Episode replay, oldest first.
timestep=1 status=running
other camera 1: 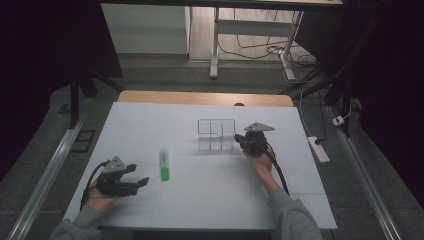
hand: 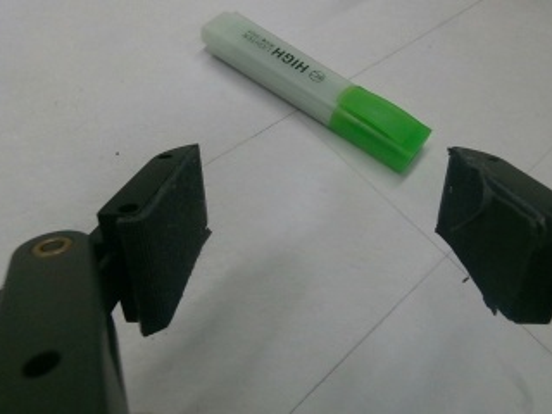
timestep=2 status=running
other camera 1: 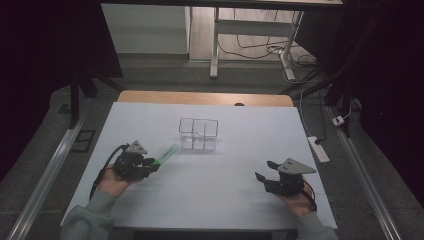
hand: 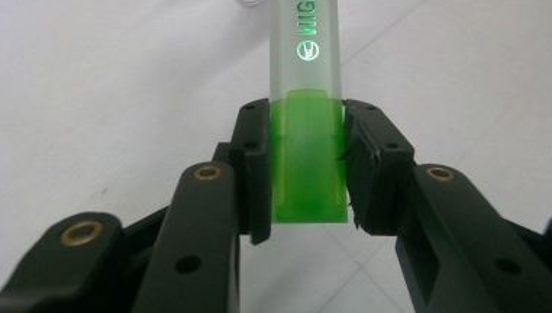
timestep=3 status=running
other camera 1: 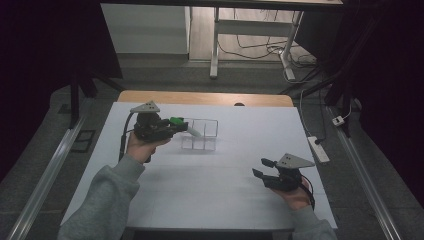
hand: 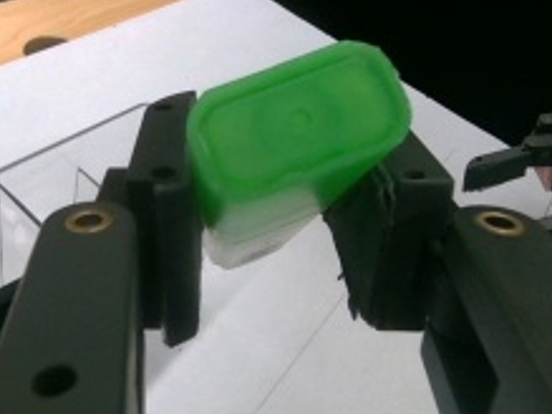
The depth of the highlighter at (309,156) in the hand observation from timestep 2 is 9 cm.
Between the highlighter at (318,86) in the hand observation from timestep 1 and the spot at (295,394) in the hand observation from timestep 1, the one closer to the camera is the spot at (295,394) in the hand observation from timestep 1.
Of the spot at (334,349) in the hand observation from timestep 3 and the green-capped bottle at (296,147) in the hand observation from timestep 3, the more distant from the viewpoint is the spot at (334,349) in the hand observation from timestep 3.
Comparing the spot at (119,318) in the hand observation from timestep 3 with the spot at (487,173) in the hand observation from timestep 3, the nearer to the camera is the spot at (119,318) in the hand observation from timestep 3.
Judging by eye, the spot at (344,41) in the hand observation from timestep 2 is 21 cm from the camera.
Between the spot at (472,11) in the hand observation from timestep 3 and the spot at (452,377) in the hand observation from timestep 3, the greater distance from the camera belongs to the spot at (472,11) in the hand observation from timestep 3.
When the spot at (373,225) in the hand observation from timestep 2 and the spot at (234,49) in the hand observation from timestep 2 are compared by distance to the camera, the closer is the spot at (373,225) in the hand observation from timestep 2.
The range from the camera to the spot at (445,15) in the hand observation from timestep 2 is 22 cm.
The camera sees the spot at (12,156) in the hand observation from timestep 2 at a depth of 17 cm.
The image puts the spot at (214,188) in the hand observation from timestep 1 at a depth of 15 cm.
